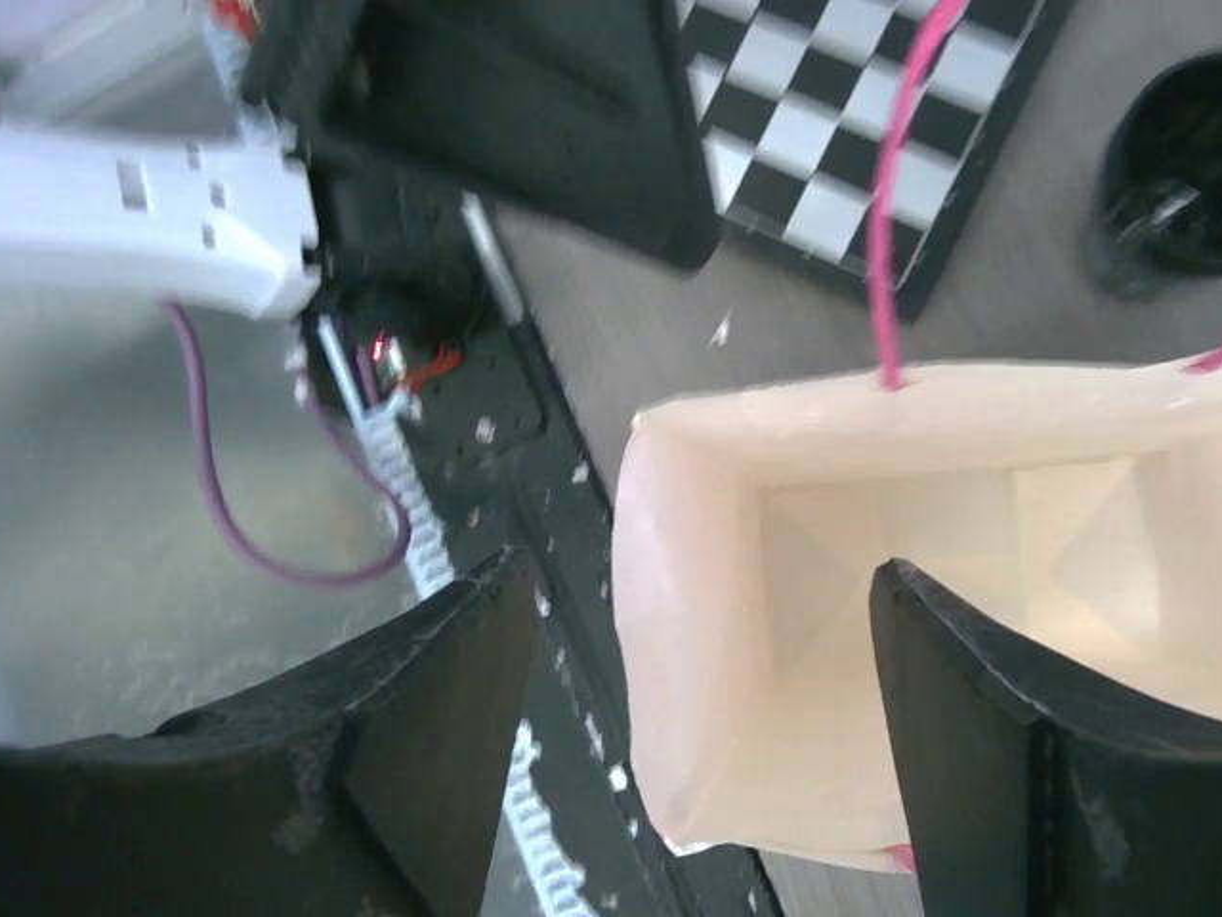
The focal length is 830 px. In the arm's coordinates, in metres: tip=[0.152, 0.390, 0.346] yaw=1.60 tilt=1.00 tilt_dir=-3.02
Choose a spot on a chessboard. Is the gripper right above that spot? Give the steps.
Chessboard: pixel (791, 58)
Spot straight below the gripper: (797, 567)
Offset right in the picture ~ 0.003 m
Offset up in the picture ~ 0.286 m
Picture right, in the arm's axes = (cos(yaw), sin(yaw)) = (cos(1.60), sin(1.60)) = (-0.029, 1.000)
Picture up, in the arm's axes = (-sin(yaw), cos(yaw)) = (-1.000, -0.029)
Move = offset right * picture right + offset up * picture up = 0.003 * (-0.029, 1.000) + 0.286 * (-1.000, -0.029) = (-0.286, -0.005) m
Target = tip + move = (0.152, 0.390) + (-0.286, -0.005) = (-0.134, 0.385) m
Distance to move = sqrt((-0.286)**2 + (-0.005)**2) = 0.286 m
Lined up (within 0.02 m)? 0.286 >= 0.02, so no
